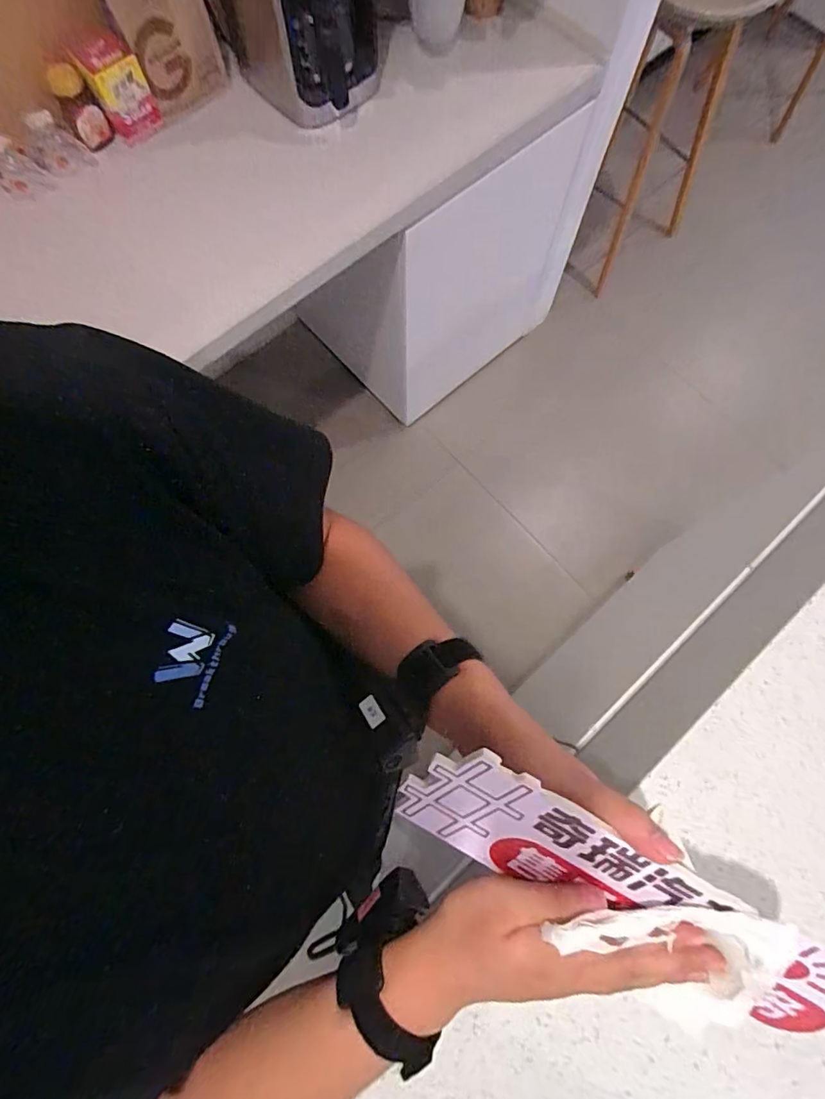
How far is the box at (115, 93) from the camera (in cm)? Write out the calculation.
Opposite edges: (91, 36), (150, 136)
True size ≈ 20.3 cm
Size in the image = √((150 − 91)² + (136 − 36)²) = 116 px
Focal length ≈ 510 px
Distance from the camera = focal length × true size / size in the image = 510 × 20.3 / 116 = 89.2 cm
